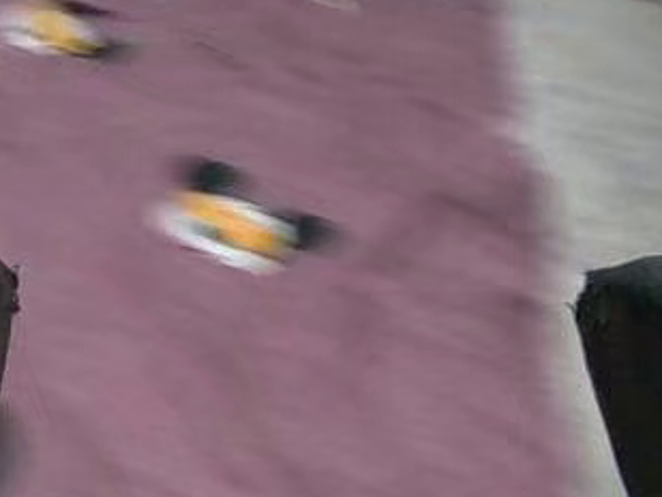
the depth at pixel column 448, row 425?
0.568 meters.

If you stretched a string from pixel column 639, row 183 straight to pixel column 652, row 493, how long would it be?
0.877 meters.

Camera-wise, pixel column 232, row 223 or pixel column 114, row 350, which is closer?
Pixel column 114, row 350.

